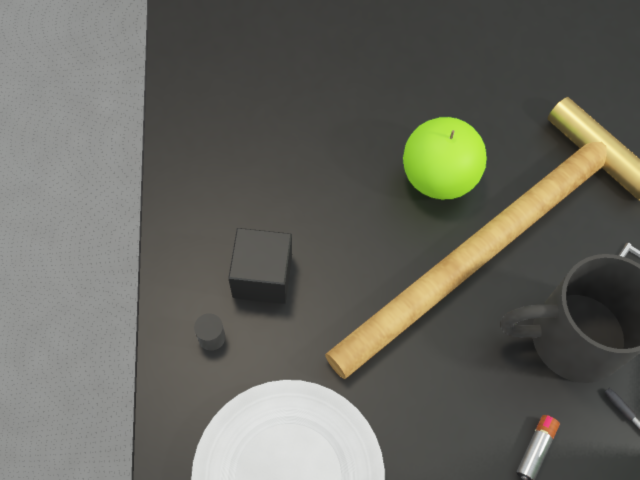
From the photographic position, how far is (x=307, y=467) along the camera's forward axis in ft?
1.94

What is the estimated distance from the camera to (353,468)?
1.923ft

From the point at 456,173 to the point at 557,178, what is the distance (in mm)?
99

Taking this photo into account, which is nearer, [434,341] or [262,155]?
[434,341]

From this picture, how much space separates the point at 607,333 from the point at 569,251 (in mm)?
78

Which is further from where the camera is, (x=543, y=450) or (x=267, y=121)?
(x=267, y=121)

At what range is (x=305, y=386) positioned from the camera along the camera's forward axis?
0.61 metres

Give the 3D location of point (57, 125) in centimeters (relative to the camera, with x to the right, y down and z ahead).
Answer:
(-52.0, -22.7, 155.2)

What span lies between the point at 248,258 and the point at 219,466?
159 mm

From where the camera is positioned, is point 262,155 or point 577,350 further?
point 262,155

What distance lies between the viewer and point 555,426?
0.60 meters

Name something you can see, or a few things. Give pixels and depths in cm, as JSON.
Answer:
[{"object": "hammer", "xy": [495, 234], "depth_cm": 65.4}, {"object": "plug", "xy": [622, 406], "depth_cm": 61.3}]

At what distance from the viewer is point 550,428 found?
59.7 cm

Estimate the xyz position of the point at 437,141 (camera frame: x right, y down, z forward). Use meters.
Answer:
(0.097, -0.081, 0.646)

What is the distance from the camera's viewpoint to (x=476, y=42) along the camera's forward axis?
771 millimetres

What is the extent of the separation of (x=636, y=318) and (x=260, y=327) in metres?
0.30

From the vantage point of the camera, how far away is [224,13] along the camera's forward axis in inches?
30.68

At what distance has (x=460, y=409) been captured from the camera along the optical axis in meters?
0.62
